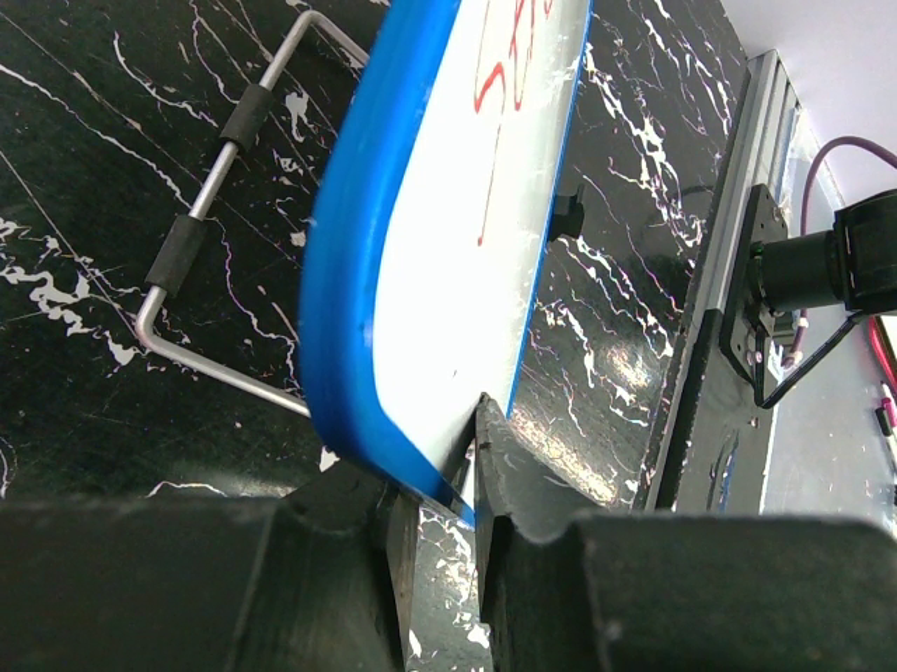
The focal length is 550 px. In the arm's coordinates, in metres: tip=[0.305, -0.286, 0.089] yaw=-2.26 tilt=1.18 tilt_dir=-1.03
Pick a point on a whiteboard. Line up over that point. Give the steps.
Whiteboard: at (446, 279)
Where the gripper would land: (313, 421)
Error right in the picture ≈ -0.047 m (measured parallel to the ground, though from here the point appears right of the landing spot)
Error up in the picture ≈ 0.013 m
Picture right, in the arm's axes = (cos(yaw), sin(yaw)) = (cos(-2.26), sin(-2.26)) = (-0.636, -0.772)
Picture up, in the arm's axes = (-sin(yaw), cos(yaw)) = (0.772, -0.636)
Move = error right × picture right + error up × picture up = -0.047 × (-0.636, -0.772) + 0.013 × (0.772, -0.636) = (0.040, 0.028) m
Goal = tip + move = (0.305, -0.286) + (0.040, 0.028) = (0.345, -0.258) m
Distance to move = √(0.040² + 0.028²) = 0.049 m
Lined up before the move (within 0.02 m)? 0.049 ≥ 0.02, so no
